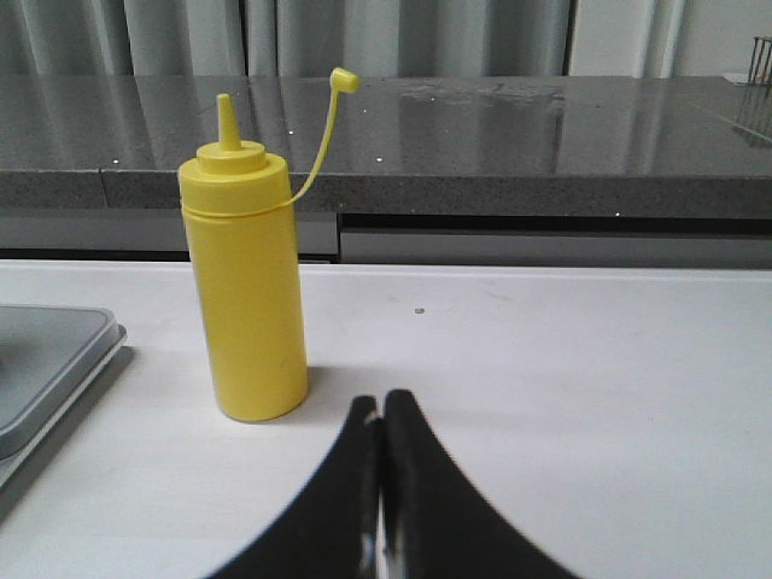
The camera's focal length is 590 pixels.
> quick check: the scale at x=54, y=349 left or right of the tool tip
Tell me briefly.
Left, as far as I can tell.
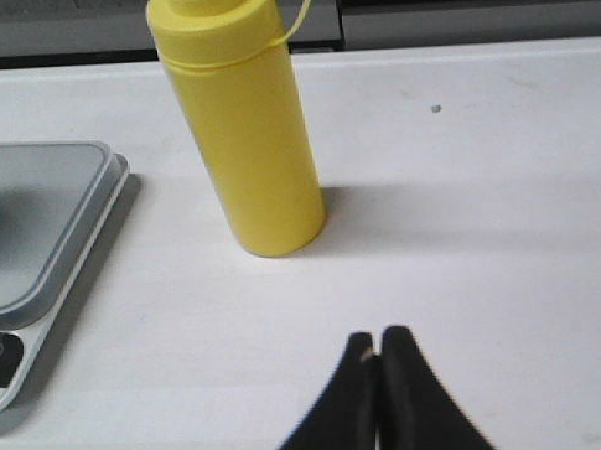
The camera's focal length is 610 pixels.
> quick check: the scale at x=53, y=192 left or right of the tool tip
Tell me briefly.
Left, as far as I can tell.
